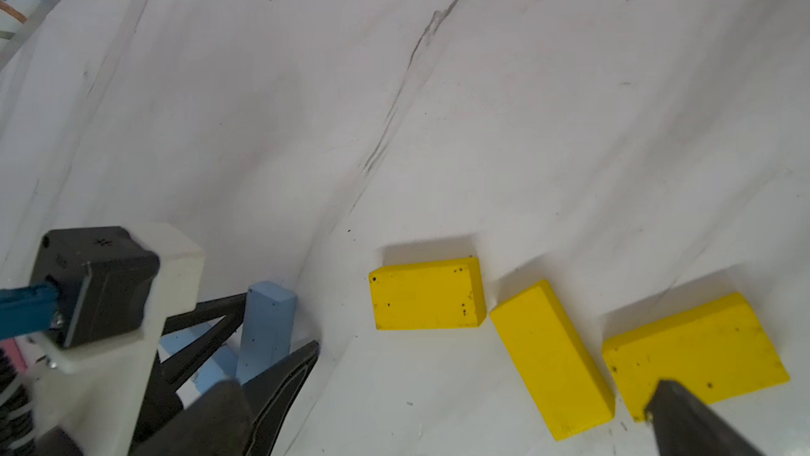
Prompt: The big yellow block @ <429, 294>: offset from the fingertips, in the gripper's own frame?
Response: left 0.8 cm / down 6.3 cm / forward 10.7 cm

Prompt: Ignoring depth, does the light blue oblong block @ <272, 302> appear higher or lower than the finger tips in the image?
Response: higher

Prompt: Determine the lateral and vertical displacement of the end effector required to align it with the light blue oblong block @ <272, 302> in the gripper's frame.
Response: left 10.7 cm / down 9.5 cm

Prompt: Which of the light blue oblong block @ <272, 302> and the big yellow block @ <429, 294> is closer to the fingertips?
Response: big yellow block

